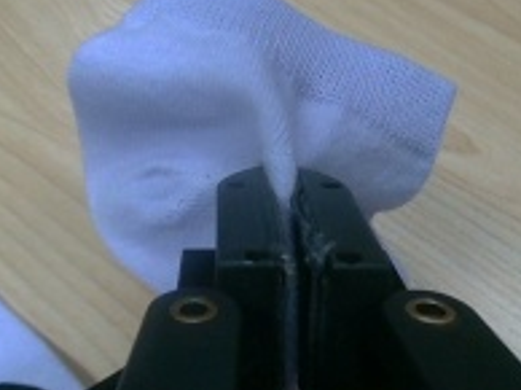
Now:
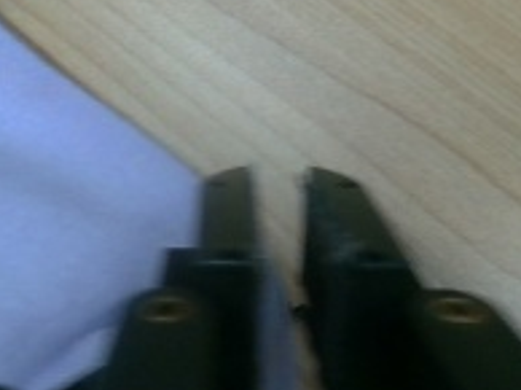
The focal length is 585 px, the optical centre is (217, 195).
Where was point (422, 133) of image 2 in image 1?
hidden
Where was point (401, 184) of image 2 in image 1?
hidden
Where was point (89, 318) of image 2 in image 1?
out of view
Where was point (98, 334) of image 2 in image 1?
out of view
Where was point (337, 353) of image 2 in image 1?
on the gripper
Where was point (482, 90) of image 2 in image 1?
hidden
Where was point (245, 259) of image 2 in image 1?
on the gripper
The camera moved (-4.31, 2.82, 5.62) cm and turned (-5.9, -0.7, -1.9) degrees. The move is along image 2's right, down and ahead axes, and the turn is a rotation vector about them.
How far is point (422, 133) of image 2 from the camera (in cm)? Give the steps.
In image 1: hidden, so can't triangulate
Depth ≈ 13.4 cm
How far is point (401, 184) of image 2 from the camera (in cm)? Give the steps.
In image 1: hidden, so can't triangulate
Depth ≈ 13.0 cm
